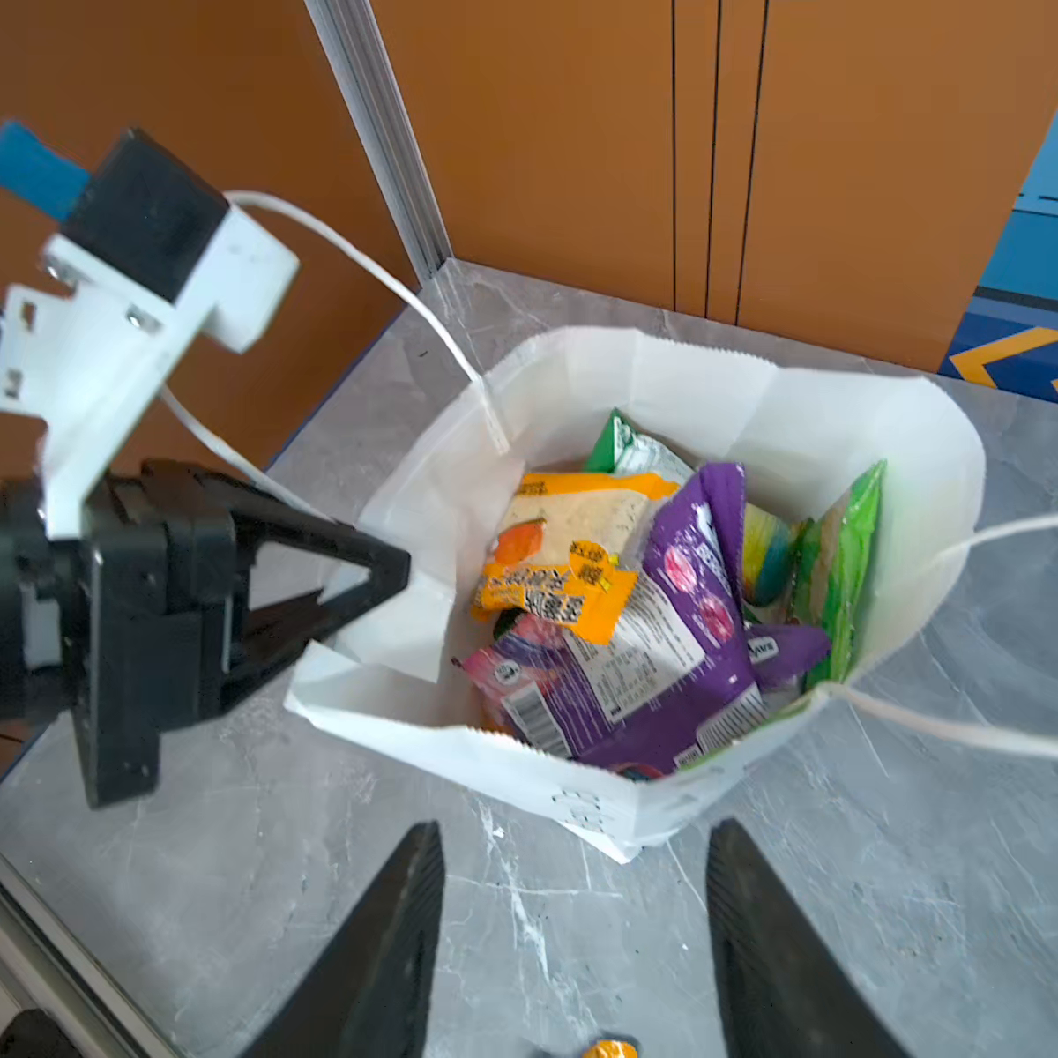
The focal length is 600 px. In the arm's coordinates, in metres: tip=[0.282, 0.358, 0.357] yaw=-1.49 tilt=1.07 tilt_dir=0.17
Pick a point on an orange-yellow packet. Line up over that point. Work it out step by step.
Orange-yellow packet: at (577, 519)
Where the gripper would land: (661, 919)
Offset right in the image ≈ -0.015 m
Offset up in the image ≈ 0.138 m
Image right, in the arm's axes = (cos(yaw), sin(yaw)) = (cos(-1.49), sin(-1.49)) = (0.081, -0.997)
Image up, in the arm's axes = (-sin(yaw), cos(yaw)) = (0.997, 0.081)
Move = offset right × image right + offset up × image up = -0.015 × (0.081, -0.997) + 0.138 × (0.997, 0.081) = (0.136, 0.026) m
Target = tip + move = (0.282, 0.358) + (0.136, 0.026) = (0.418, 0.384) m
Distance to move = √(0.136² + 0.026²) = 0.138 m
Lined up before the move (within 0.02 m)? 0.138 ≥ 0.02, so no
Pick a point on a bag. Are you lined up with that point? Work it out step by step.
Bag: at (800, 424)
Where the gripper would land: (661, 919)
Offset right in the image ≈ 0.089 m
Offset up in the image ≈ 0.169 m
Image right, in the arm's axes = (cos(yaw), sin(yaw)) = (cos(-1.49), sin(-1.49)) = (0.081, -0.997)
Image up, in the arm's axes = (-sin(yaw), cos(yaw)) = (0.997, 0.081)
Move = offset right × image right + offset up × image up = 0.089 × (0.081, -0.997) + 0.169 × (0.997, 0.081) = (0.176, -0.075) m
Target = tip + move = (0.282, 0.358) + (0.176, -0.075) = (0.458, 0.283) m
Distance to move = √(0.176² + (-0.075)²) = 0.191 m
Lined up (within 0.02 m)? 0.191 ≥ 0.02, so no
